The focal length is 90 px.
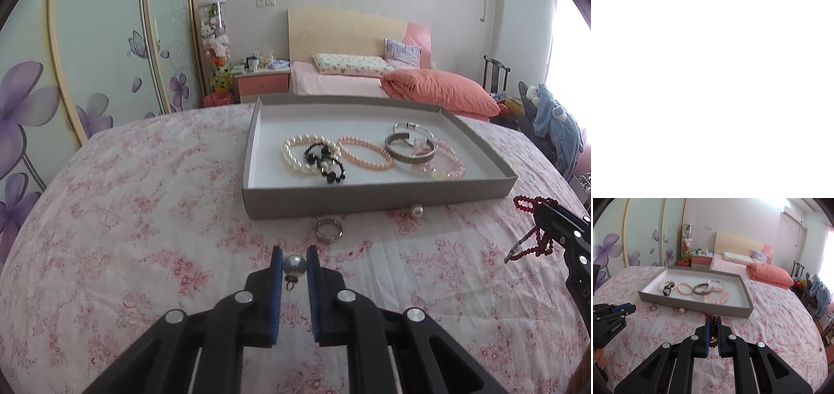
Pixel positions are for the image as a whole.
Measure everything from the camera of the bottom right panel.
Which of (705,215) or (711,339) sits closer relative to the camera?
(711,339)

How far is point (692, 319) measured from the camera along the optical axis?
0.677 feet

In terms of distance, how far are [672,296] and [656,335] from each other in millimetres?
134

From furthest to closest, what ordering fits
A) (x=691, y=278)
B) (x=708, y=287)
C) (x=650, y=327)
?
(x=691, y=278)
(x=708, y=287)
(x=650, y=327)

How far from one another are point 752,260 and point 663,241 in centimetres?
178.7

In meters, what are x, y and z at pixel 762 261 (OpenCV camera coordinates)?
(1.161, -0.808, 1.864)

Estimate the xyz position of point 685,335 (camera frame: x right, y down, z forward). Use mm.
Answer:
(-57, 80, 170)

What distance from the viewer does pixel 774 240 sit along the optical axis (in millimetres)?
1710

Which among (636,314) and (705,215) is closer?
(636,314)

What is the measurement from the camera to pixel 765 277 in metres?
1.036

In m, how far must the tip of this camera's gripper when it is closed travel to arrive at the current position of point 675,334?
0.097

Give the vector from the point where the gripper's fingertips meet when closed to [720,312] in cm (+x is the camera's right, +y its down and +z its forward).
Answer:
(1.6, 0.1, 9.0)

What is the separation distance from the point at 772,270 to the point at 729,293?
1096mm

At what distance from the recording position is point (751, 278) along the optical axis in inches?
48.09

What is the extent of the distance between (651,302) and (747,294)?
286mm

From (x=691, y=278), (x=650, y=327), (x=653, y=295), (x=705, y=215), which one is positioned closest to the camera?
(x=650, y=327)

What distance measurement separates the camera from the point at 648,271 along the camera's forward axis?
39.0 centimetres

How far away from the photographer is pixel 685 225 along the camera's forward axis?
1.614 m

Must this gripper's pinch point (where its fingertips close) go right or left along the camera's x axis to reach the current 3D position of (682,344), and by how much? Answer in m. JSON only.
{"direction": "left", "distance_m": 0.025}

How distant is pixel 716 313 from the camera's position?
0.223 m

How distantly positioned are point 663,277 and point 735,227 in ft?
7.069

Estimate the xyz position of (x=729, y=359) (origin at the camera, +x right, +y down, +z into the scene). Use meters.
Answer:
(0.030, 0.116, 0.141)

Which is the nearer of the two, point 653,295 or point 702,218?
point 653,295

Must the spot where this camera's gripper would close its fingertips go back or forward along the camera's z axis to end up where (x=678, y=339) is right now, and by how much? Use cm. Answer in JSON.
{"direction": "forward", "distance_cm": 3.0}

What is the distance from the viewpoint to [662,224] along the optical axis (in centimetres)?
101.8

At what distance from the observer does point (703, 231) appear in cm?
181.6

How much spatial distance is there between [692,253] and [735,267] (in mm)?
1062
